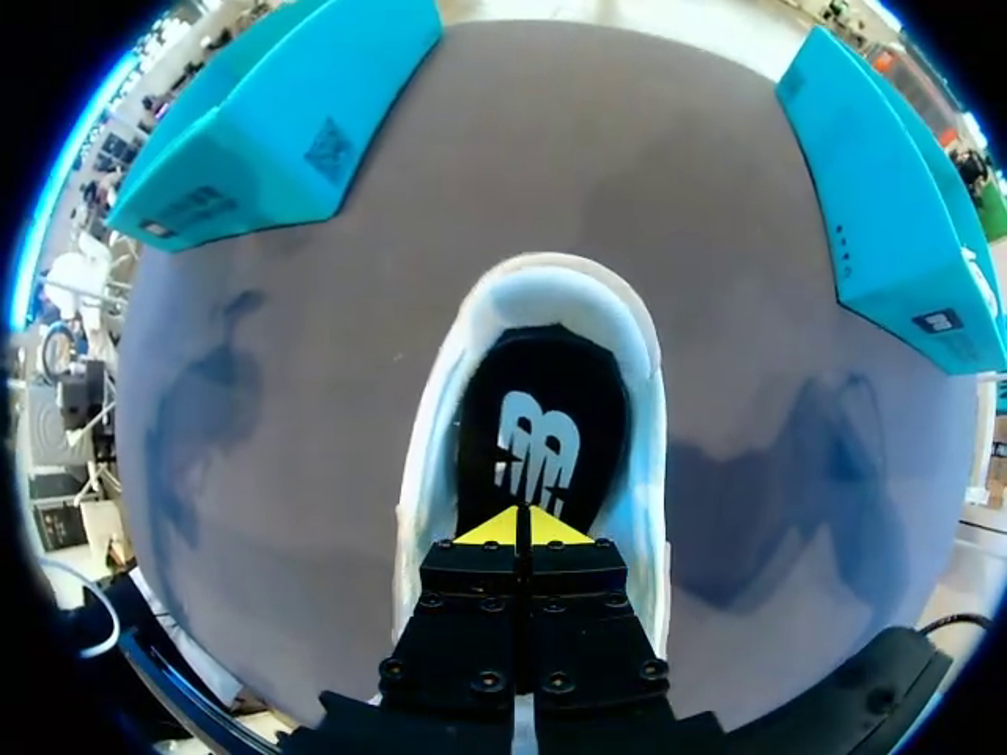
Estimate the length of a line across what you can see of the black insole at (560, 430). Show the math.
True size: about 5.4 cm
Edges: (460, 430), (627, 430)
Apparent size = 627 - 460 = 167 px
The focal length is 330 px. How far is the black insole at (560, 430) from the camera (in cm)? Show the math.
Distance = focal length * true size / apparent size = 330 * 5.4 / 167 = 10.7 cm
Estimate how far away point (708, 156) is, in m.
0.185
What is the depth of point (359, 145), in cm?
18.9
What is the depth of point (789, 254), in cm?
17.8
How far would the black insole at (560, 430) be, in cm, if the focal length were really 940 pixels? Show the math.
Distance = focal length * true size / apparent size = 940 * 5.4 / 167 = 30.4 cm
